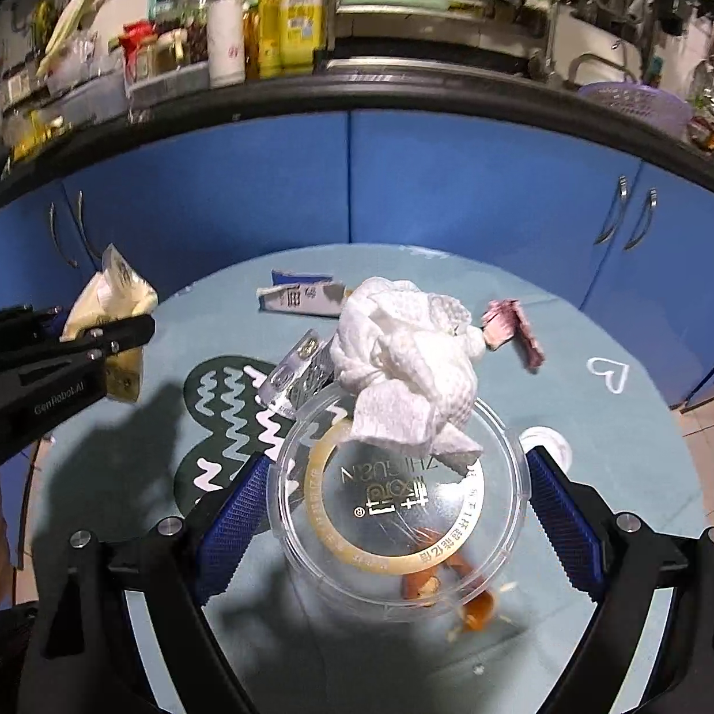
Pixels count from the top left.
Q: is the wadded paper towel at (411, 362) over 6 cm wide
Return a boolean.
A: False
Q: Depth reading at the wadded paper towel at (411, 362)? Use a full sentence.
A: From where the picture was taken, the wadded paper towel at (411, 362) is about 9.3 cm away.
